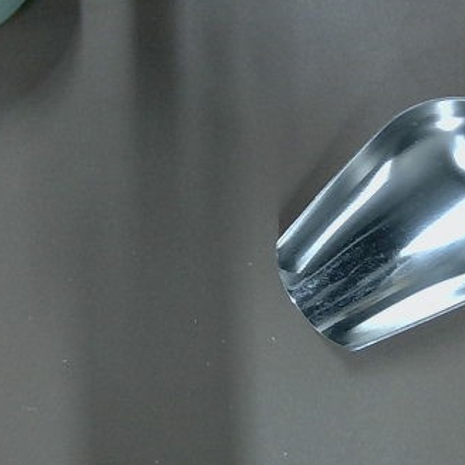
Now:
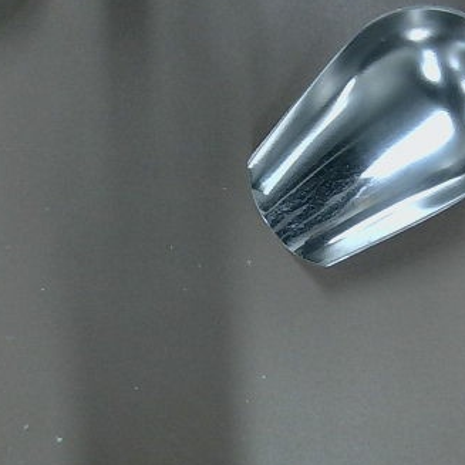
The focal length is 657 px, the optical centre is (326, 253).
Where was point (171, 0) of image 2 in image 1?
[201, 72]
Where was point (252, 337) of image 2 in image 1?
[274, 414]
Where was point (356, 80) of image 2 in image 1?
[389, 163]
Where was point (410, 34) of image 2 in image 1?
[444, 122]
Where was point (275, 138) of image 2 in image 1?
[303, 217]
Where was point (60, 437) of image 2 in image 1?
out of view
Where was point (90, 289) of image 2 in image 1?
[112, 361]
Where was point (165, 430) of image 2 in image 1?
out of view
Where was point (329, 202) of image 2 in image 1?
[356, 283]
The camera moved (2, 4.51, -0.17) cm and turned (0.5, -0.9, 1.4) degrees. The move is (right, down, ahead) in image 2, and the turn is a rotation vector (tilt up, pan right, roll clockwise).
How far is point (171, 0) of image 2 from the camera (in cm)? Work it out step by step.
In image 1: (201, 72)
Lens distortion: small
Without the rotation = (201, 72) rotated by (-0.5, 0.9, -1.4) degrees = (208, 82)
Disparity in y = 82 − 0 = 82 px
Pixels from centre = 82 − 253 = -171 px
Depth = (focal length × move down − pixels from centre × move ahead) / disparity = (657 × 4.51 − (-171) × (-0.17)) / 82 = (2963.07 − 29.07) / 82 = 2934 / 82 = 35.8 cm
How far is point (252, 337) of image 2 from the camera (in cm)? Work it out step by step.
In image 1: (274, 414)
Lens distortion: small
Without the rotation = (274, 414) rotated by (-0.5, 0.9, -1.4) degrees = (288, 421)
Disparity in y = 421 − 337 = 84 px
Pixels from centre = 421 − 253 = 168 px
Depth = (focal length × move down − pixels from centre × move ahead) / disparity = (657 × 4.51 − 168 × (-0.17)) / 84 = (2963.07 − (-28.56)) / 84 = 2991.63 / 84 = 35.6 cm
